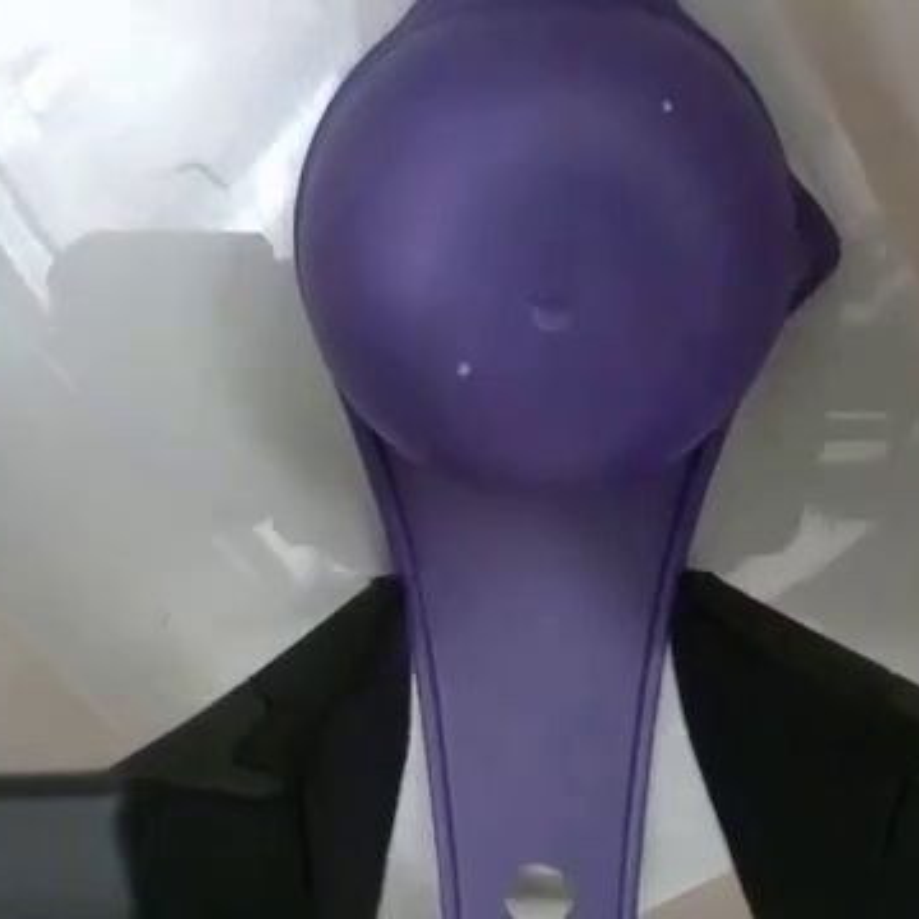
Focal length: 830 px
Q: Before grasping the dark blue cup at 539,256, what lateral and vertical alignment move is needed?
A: left by 0.4 centimetres, up by 4.8 centimetres
